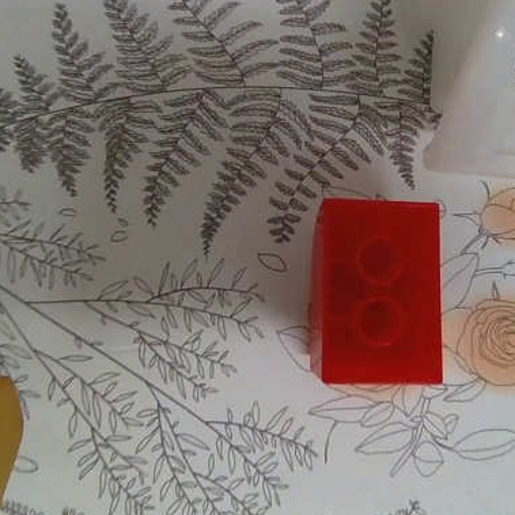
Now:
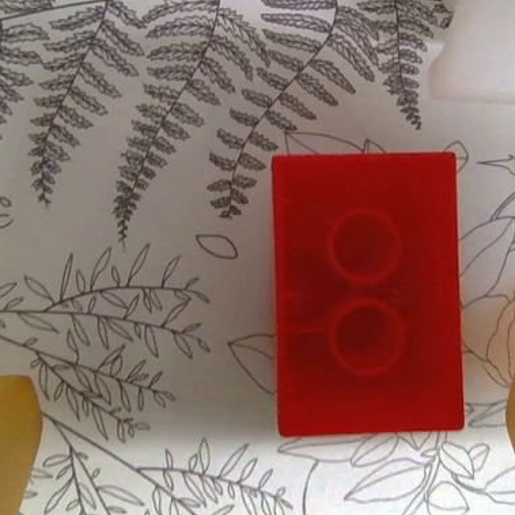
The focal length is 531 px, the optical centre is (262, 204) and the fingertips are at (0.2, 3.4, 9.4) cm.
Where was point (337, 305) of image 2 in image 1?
[362, 298]
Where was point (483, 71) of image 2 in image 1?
[457, 153]
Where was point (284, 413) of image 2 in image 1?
[325, 368]
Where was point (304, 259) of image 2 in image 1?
[341, 267]
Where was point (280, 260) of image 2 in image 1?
[325, 267]
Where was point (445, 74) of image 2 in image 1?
[433, 153]
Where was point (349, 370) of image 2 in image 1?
[368, 342]
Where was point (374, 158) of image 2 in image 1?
[388, 203]
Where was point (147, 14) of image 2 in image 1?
[231, 100]
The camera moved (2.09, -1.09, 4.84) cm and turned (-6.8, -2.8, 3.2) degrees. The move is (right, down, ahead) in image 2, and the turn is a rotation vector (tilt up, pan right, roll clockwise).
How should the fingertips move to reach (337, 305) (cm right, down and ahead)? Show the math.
Match in image 1: (362, 298)
Lens distortion: small
Corrected for the turn = (362, 298) rotated by (6.8, 2.8, -3.2) degrees = (391, 228)
Disparity in y = 228 - 305 = -77 px
Pixels from centre = 228 - 204 = 24 px
Depth = (focal length × move down - pixels from centre × move ahead) / disparity = (531 × (-1.09) - 24 × 4.84) / (-77) = (-578.79 - 116.16) / (-77) = -694.95 / (-77) = 9.0 cm
Right of the camera = (x - centre x) × depth / focal length = (337 - 262) × 9.0 / 531 = 1.3 cm
Down from the camera = (y - centre y) × depth / focal length = (305 - 204) × 9.0 / 531 = 1.7 cm
From the fingertips = (right, down, depth) - fingertips = (1.3, 1.7, 9.0) - (0.2, 3.4, 9.4) = (1.1, -1.7, -0.4) cm
Would closing now pinch that exact spot? maybe
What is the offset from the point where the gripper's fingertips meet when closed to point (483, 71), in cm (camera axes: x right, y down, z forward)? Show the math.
Match in image 1: (457, 153)
Lens distortion: small
Corrected for the turn = (457, 153) rotated by (6.8, 2.8, -3.2) degrees = (486, 75)
Disparity in y = 75 - 71 = 4 px, too small to triangulate
Depth ≈ 8.2 cm
Right of the camera = (x - centre x) × depth / focal length = (483 - 262) × 8.2 / 531 = 3.4 cm
Down from the camera = (y - centre y) × depth / focal length = (71 - 204) × 8.2 / 531 = -2.1 cm
From the fingertips = (right, down, depth) - fingertips = (3.4, -2.1, 8.2) - (0.2, 3.4, 9.4) = (3.2, -5.5, -1.2) cm
Would closing now pinch that exact spot? no
